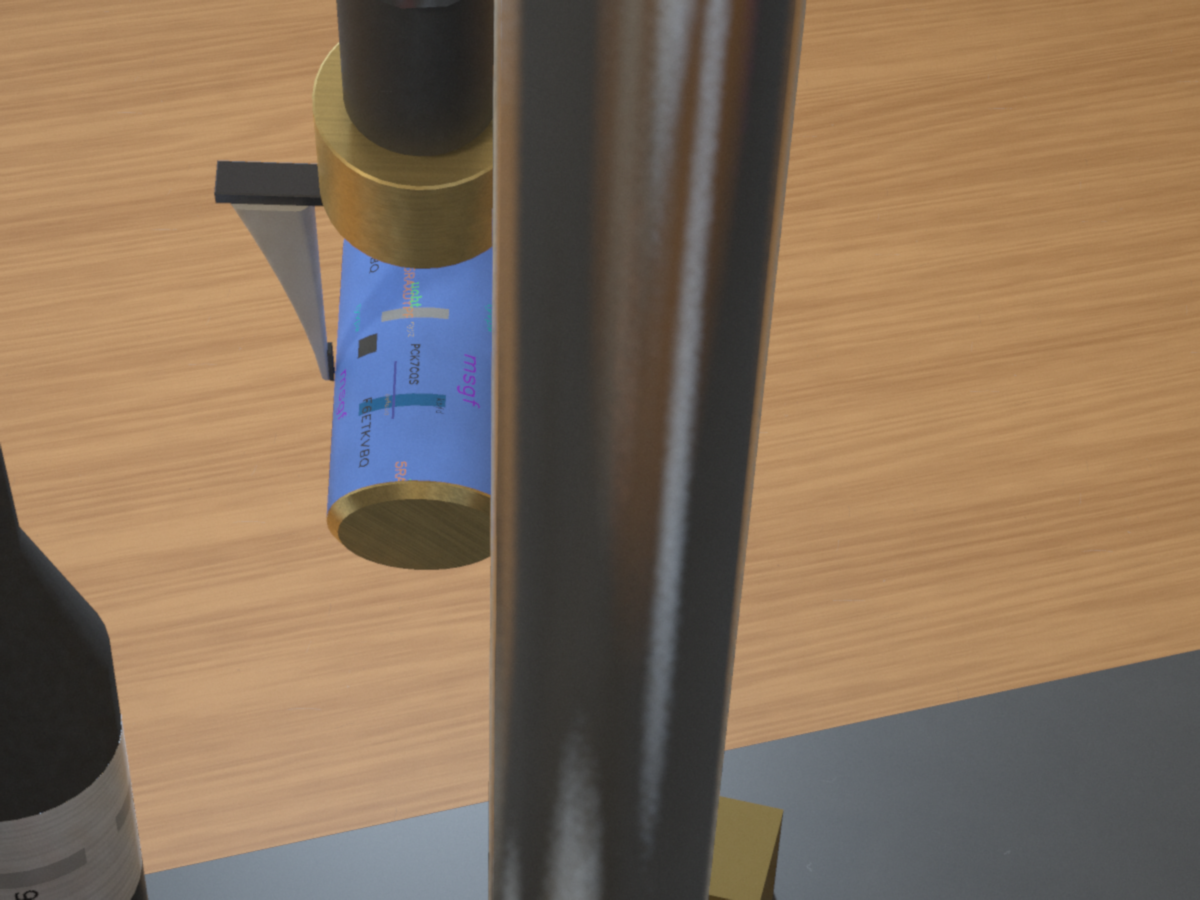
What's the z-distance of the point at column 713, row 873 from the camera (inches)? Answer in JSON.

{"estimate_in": 34.1}

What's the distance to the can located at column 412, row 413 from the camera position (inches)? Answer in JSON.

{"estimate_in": 31.0}

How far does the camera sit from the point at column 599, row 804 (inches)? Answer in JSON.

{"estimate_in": 19.2}

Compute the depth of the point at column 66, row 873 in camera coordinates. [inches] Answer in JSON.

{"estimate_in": 30.3}

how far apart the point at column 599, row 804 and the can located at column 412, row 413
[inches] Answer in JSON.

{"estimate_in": 12.6}

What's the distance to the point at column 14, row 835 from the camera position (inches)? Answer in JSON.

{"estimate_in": 29.4}

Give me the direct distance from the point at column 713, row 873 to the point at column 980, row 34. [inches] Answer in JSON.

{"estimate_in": 77.9}

